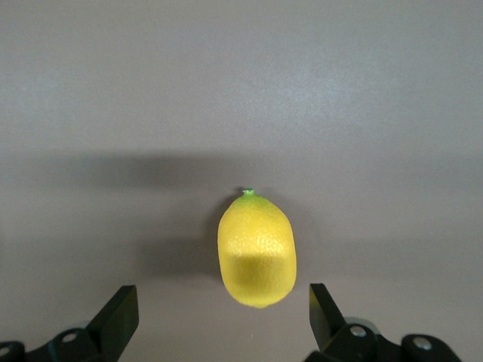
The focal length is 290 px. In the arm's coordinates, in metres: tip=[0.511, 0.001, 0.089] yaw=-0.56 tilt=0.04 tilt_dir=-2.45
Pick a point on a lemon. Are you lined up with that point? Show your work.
Lemon: pixel (256, 249)
Where the gripper would land: (227, 260)
Error right in the image ≈ 0.020 m
Error up in the image ≈ 0.010 m
Image right, in the arm's axes = (cos(yaw), sin(yaw)) = (cos(-0.56), sin(-0.56)) = (0.847, -0.531)
Image up, in the arm's axes = (-sin(yaw), cos(yaw)) = (0.531, 0.847)
Move = error right * image right + error up * image up = 0.020 * (0.847, -0.531) + 0.010 * (0.531, 0.847) = (0.022, -0.002) m
Target = tip + move = (0.511, 0.001) + (0.022, -0.002) = (0.533, -0.001) m
Distance to move = sqrt(0.022^2 + (-0.002)^2) = 0.022 m
Lined up (within 0.02 m)? 0.022 >= 0.02, so no
